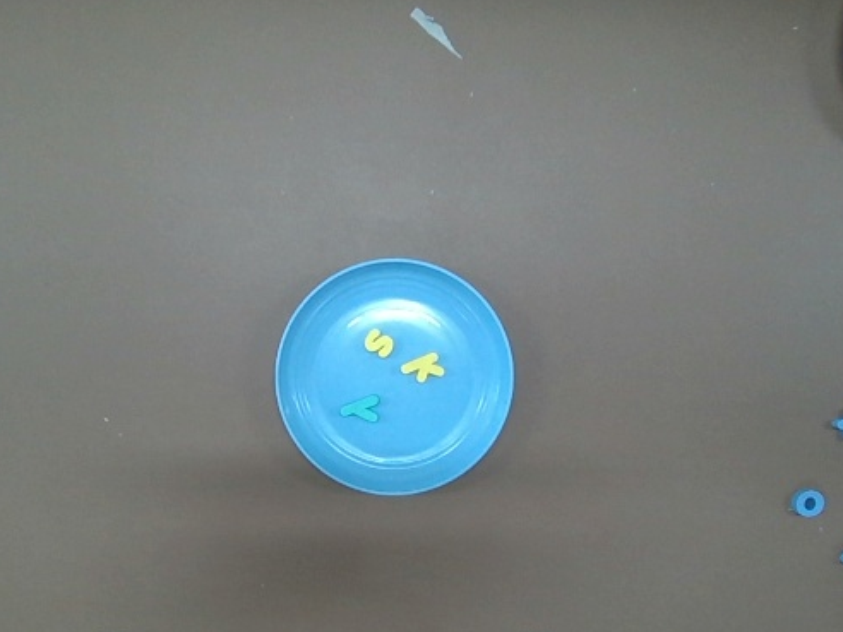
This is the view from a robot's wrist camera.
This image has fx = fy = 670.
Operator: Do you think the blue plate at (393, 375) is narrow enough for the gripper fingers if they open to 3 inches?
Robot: No.
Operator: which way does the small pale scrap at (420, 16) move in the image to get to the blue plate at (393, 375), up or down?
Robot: Down.
